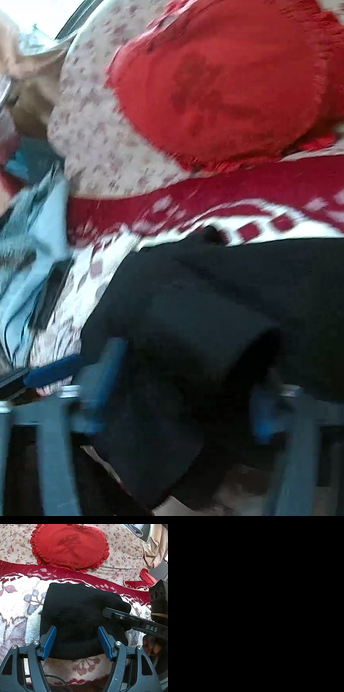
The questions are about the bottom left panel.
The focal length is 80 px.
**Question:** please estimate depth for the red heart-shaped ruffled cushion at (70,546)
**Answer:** 28.8 centimetres.

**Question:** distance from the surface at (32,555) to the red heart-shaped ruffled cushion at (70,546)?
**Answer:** 24.6 centimetres.

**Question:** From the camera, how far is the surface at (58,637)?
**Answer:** 12.7 centimetres.

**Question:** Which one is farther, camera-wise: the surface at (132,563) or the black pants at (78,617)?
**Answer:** The surface at (132,563).

